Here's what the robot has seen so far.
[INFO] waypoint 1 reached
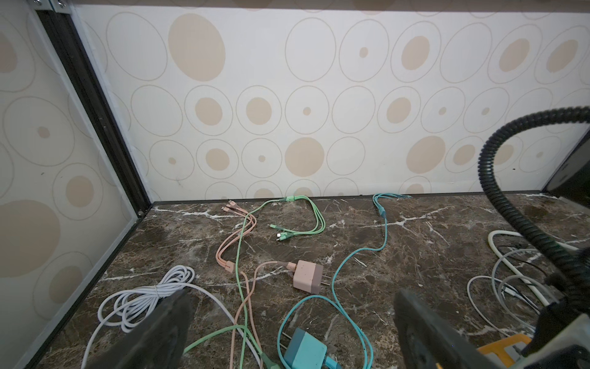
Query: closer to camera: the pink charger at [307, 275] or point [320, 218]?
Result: The pink charger at [307, 275] is the nearer one.
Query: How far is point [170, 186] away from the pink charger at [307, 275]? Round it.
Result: Estimated: 17 in.
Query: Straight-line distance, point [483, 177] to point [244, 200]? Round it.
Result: It comes to 19 in.
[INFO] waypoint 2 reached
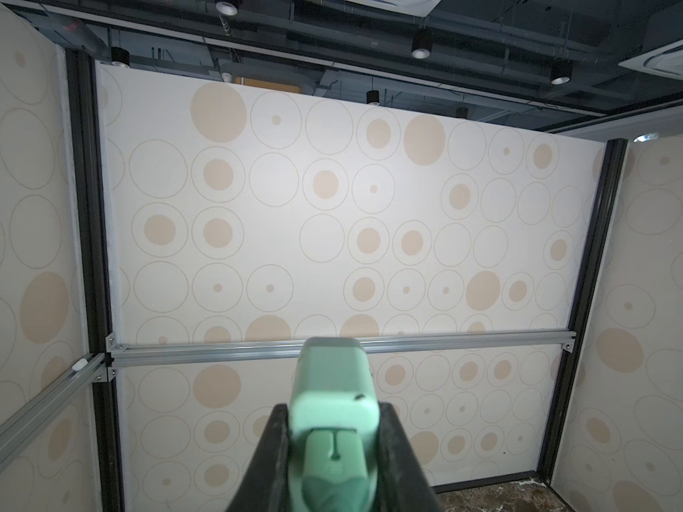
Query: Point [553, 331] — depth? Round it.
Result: I'd estimate 33 in.
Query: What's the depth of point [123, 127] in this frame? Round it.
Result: About 20 in from the camera.
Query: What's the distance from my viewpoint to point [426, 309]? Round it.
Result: It's about 30 in away.
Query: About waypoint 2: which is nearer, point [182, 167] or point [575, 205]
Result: Point [182, 167] is closer.
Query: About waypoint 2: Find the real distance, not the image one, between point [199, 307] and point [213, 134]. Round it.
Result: They're about 13 in apart.
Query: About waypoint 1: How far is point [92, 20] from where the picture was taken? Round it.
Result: Maybe 14 in.
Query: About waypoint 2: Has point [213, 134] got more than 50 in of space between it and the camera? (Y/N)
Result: N.
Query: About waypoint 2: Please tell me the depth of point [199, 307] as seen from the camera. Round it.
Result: 24 in from the camera.
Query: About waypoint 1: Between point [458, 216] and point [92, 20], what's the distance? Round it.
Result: About 34 in apart.
